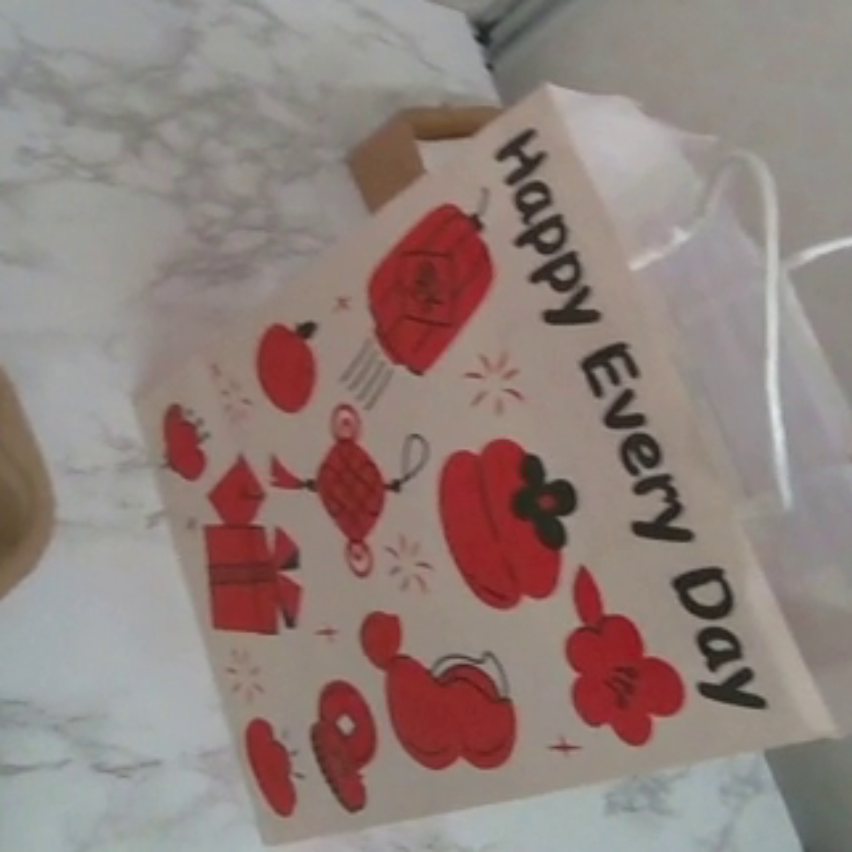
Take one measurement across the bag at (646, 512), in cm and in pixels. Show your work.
Physical span ≈ 20.9 cm
Edge pixels: (563, 90), (695, 760)
Span in pixels = √((695 - 563)² + (760 - 90)²) = 683 px
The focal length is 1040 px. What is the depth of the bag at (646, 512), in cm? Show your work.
Depth = focal length · physical span / span in pixels = 1040 · 20.9 / 683 = 31.8 cm
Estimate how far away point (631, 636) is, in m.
0.319
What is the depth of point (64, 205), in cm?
51.9
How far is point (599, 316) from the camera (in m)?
0.318
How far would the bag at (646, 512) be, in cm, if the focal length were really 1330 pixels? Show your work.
Depth = focal length · physical span / span in pixels = 1330 · 20.9 / 683 = 40.7 cm
